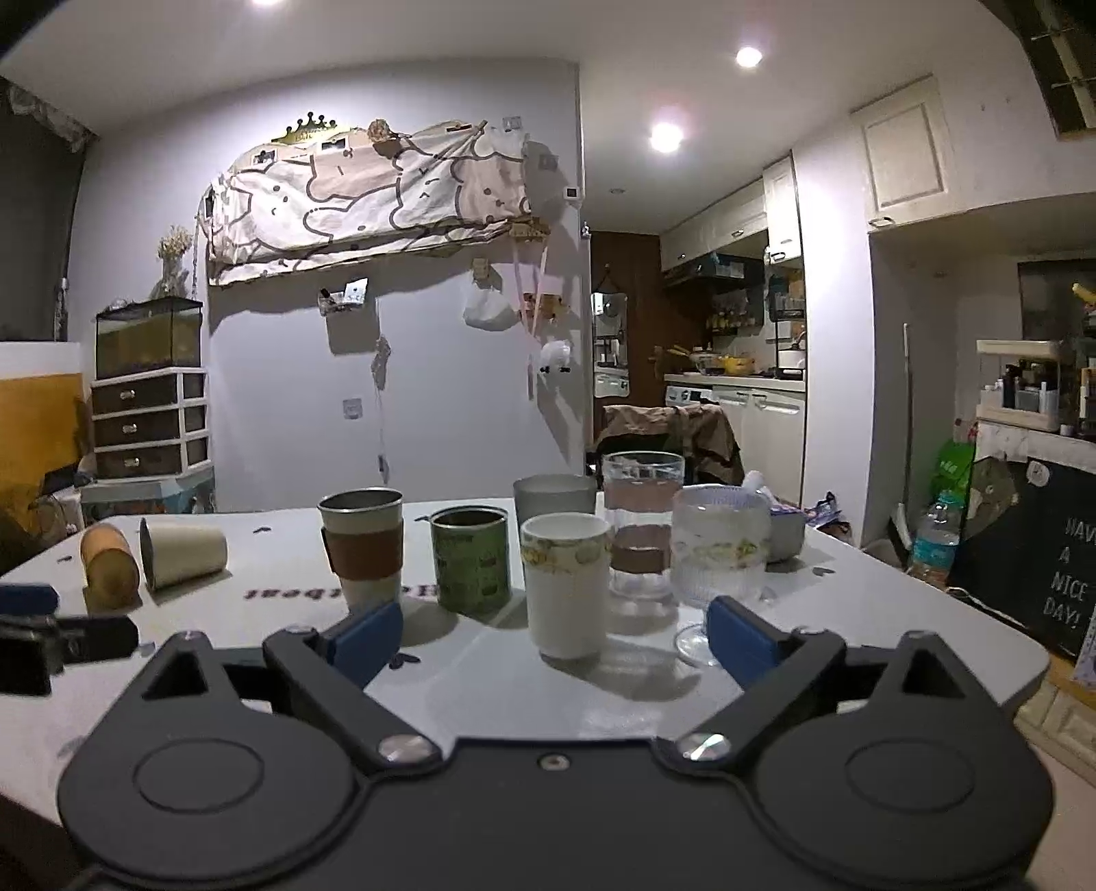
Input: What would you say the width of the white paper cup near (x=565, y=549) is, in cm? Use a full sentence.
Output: The real width of the white paper cup near (x=565, y=549) is roughly 5.8 centimeters.
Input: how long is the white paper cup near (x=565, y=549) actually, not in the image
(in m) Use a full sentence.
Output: Tip to tip, the white paper cup near (x=565, y=549) measures about 0.110 meters.
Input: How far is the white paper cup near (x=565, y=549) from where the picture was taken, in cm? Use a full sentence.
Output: Seen from the camera, the white paper cup near (x=565, y=549) lies at a depth of 33.5 centimeters.
